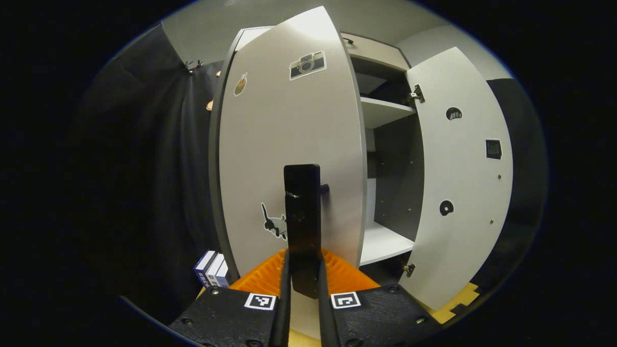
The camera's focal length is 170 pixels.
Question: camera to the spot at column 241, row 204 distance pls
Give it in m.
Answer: About 0.197 m.

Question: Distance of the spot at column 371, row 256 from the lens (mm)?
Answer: The spot at column 371, row 256 sits about 352 mm away.

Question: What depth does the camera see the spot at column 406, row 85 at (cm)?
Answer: 32.5 cm or so.

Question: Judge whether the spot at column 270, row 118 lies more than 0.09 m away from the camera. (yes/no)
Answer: Yes.

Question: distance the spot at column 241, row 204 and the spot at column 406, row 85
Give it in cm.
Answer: Estimated: 49.1 cm.

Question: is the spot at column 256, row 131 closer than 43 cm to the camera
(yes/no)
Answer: Yes.

